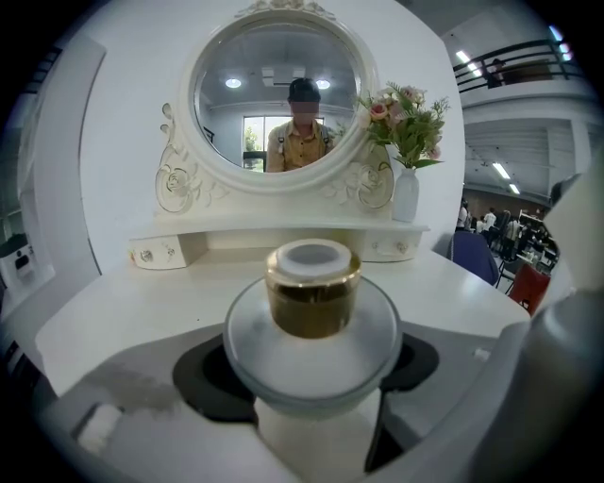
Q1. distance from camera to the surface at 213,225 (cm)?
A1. 23.4cm

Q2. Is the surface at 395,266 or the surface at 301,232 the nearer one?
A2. the surface at 395,266

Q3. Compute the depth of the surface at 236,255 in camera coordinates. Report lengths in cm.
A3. 31.9cm

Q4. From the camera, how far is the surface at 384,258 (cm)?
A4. 29.1cm

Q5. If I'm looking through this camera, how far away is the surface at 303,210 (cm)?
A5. 35.5cm

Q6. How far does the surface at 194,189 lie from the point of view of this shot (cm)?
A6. 29.6cm

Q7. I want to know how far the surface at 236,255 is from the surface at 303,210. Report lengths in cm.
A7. 19.7cm

